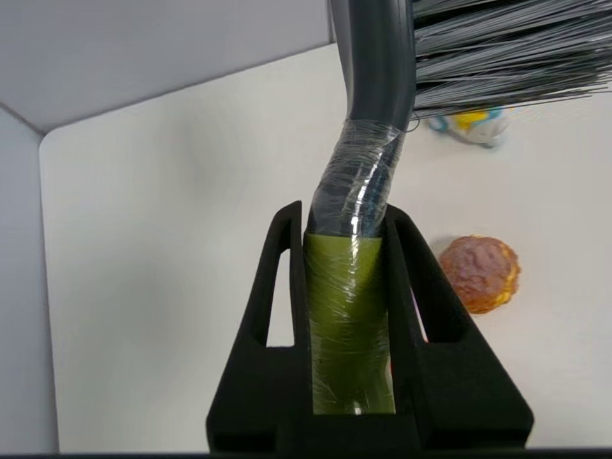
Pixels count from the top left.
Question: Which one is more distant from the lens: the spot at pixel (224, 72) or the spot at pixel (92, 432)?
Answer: the spot at pixel (224, 72)

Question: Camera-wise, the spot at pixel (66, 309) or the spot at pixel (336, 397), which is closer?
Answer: the spot at pixel (336, 397)

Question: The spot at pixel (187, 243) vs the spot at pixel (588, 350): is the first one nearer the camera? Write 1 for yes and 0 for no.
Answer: 0

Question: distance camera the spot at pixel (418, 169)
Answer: 476 mm

